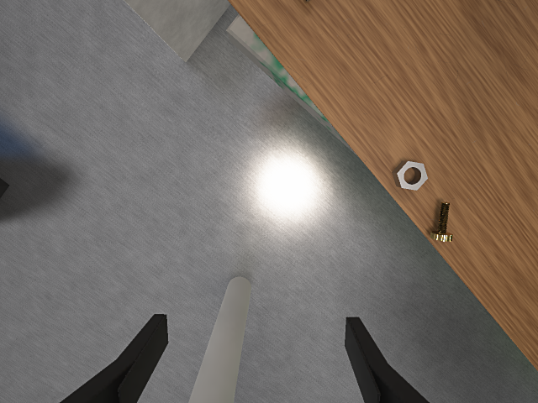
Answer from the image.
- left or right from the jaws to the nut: right
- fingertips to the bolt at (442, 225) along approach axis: 4 inches
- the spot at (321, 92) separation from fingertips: 7 inches
